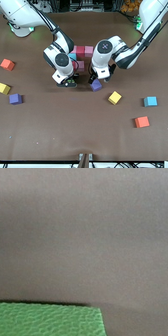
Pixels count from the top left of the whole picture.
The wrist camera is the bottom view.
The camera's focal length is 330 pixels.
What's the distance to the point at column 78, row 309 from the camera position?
about 6.3 inches
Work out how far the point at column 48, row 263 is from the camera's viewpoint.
about 6.8 inches
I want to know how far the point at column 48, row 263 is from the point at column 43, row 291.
about 0.6 inches
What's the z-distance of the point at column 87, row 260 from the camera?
about 6.8 inches
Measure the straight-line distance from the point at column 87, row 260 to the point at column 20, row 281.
about 1.5 inches
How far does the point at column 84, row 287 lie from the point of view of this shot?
about 7.0 inches
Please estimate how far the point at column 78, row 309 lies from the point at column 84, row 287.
about 0.7 inches
